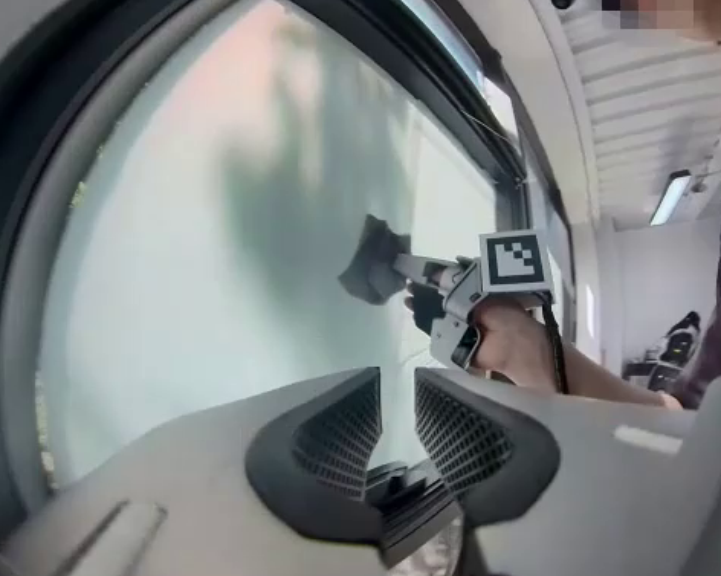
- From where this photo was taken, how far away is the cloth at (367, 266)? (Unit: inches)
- The cloth at (367, 266) sits about 12.8 in away.
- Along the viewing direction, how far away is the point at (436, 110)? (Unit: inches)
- I'd say 16.6 in.
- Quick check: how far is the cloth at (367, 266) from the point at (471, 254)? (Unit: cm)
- Estimated: 33.1 cm.
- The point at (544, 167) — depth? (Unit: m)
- Depth: 1.512 m.
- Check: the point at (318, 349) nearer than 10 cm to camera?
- no
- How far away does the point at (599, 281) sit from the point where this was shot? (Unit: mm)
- Approximately 2150 mm.
